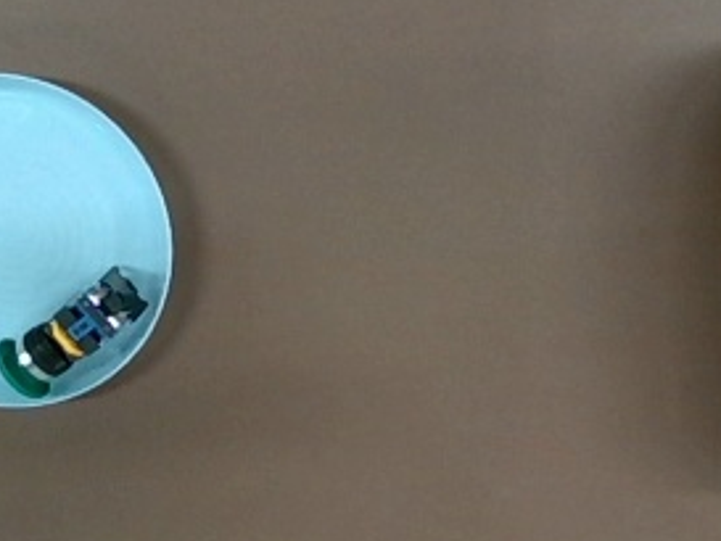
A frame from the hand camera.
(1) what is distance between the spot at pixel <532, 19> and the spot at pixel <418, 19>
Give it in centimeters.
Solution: 6.1 cm.
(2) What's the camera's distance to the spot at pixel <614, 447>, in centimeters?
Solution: 58.6 cm.
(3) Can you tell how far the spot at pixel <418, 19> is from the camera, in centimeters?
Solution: 54.5 cm.
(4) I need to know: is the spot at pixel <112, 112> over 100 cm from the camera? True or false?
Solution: False.
